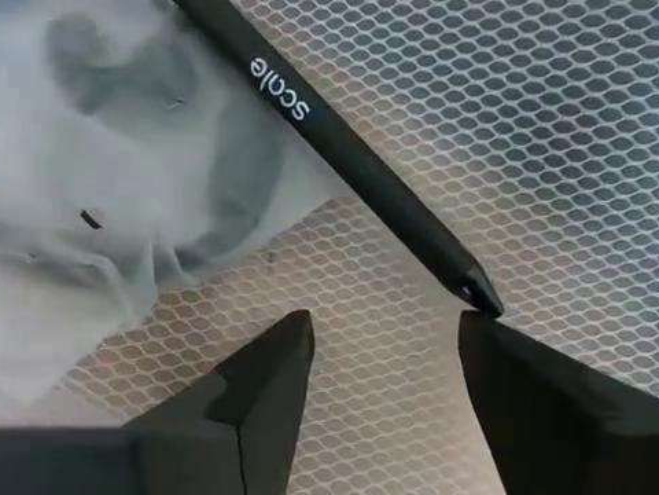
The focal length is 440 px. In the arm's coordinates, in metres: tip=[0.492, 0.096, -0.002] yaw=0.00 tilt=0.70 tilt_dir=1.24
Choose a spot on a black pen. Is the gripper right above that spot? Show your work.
Black pen: pixel (352, 151)
Going straight down, the gripper lands at: (383, 326)
Error right in the picture ≈ -0.015 m
Error up in the picture ≈ 0.033 m
Picture right, in the arm's axes = (cos(yaw), sin(yaw)) = (cos(0.00), sin(0.00)) = (1.000, 0.000)
Picture up, in the arm's axes = (-sin(yaw), cos(yaw)) = (0.000, 1.000)
Move = error right × picture right + error up × picture up = -0.015 × (1.000, 0.000) + 0.033 × (0.000, 1.000) = (-0.015, 0.033) m
Goal = tip + move = (0.492, 0.096) + (-0.015, 0.033) = (0.477, 0.129) m
Length of the move = √((-0.015)² + 0.033²) = 0.036 m
Lined up (within 0.02 m)? 0.036 ≥ 0.02, so no
